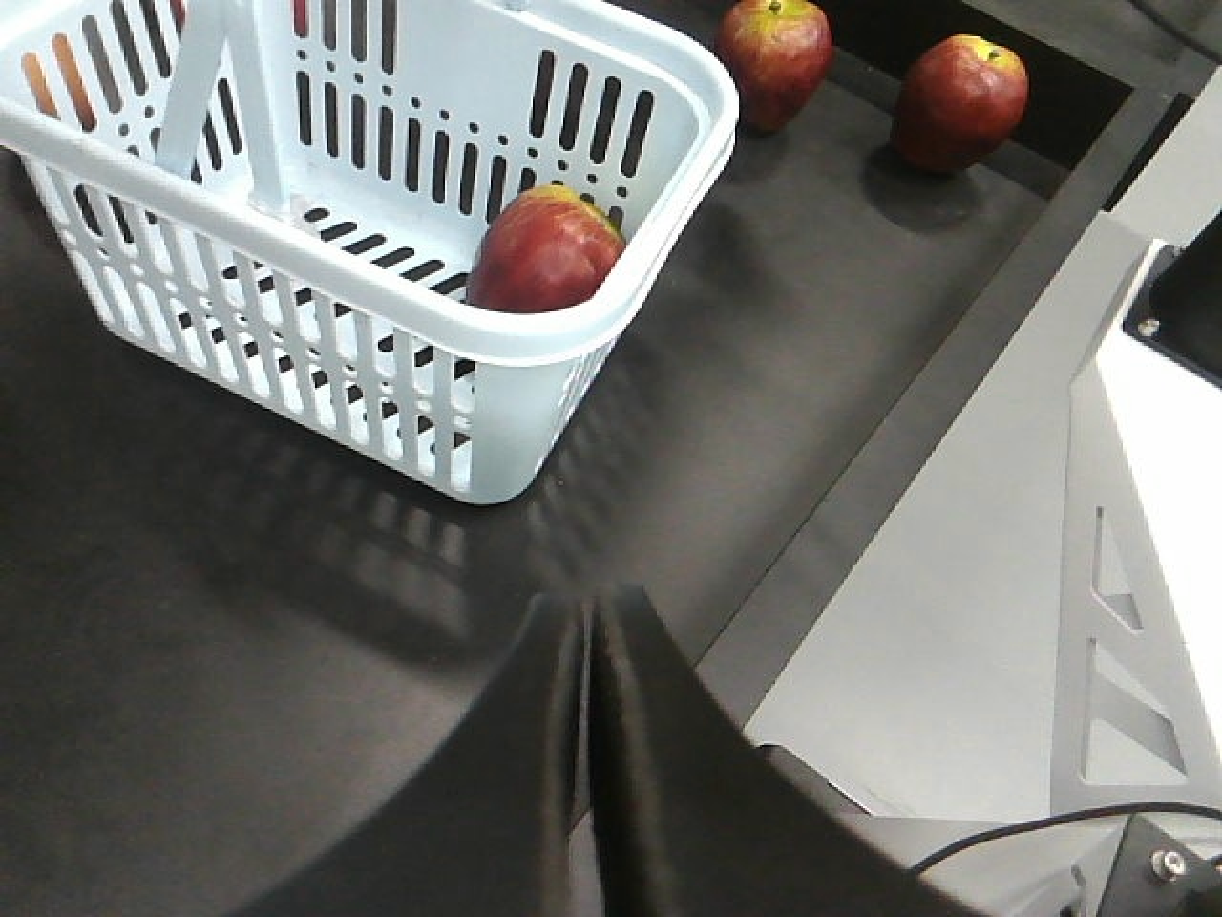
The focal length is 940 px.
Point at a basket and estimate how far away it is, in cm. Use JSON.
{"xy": [476, 362], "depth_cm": 31.4}
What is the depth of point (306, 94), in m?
0.475
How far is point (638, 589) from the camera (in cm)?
40.5
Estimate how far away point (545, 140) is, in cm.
43.9
